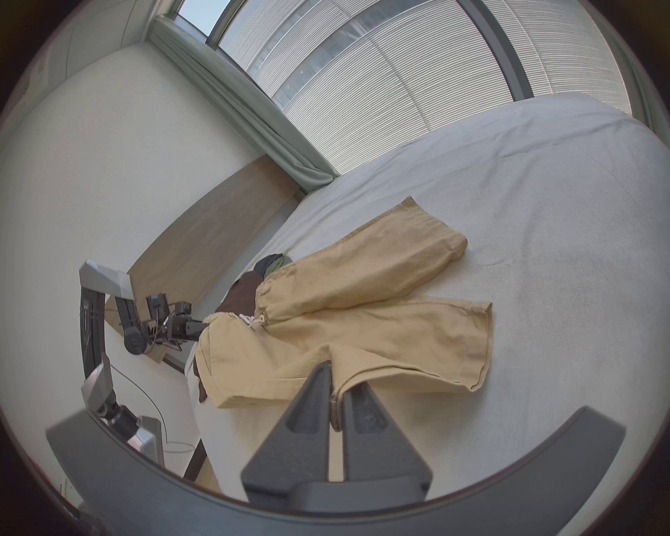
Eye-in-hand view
### Which of the two, the spot at pixel (389, 220) or the spot at pixel (470, 298), is further from the camera?
[1] the spot at pixel (389, 220)
[2] the spot at pixel (470, 298)
1

### Distance of the spot at pixel (458, 157) from the lens?
[1] 39 centimetres
[2] 19 centimetres
1

### Ranking the spot at pixel (310, 335) and the spot at pixel (279, 144) by distance from the camera, which comes out farther?
[1] the spot at pixel (279, 144)
[2] the spot at pixel (310, 335)
1

